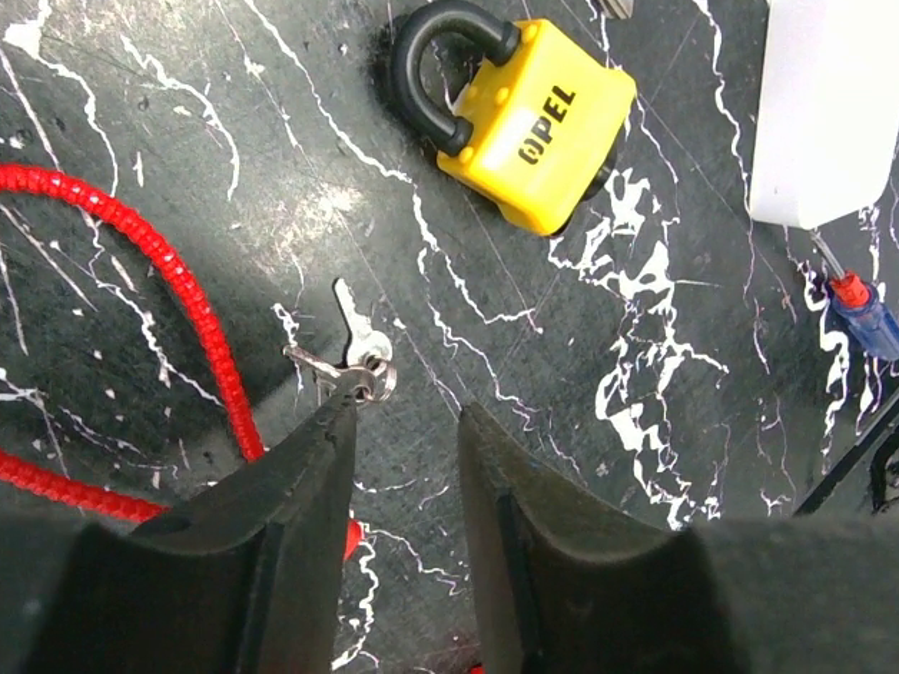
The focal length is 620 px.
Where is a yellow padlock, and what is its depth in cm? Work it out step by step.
Location: (528, 143)
Endpoints: (454, 176), (556, 27)
Size in pixels = sqrt((556 - 454)^2 + (176 - 27)^2) = 181 px
Actual size ≈ 4.4 cm
Distance = focal length * actual size / size in pixels = 620 * 4.4 / 181 = 15.1 cm
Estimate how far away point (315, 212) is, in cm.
16.4
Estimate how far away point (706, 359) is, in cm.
28.3
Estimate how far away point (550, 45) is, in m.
0.155
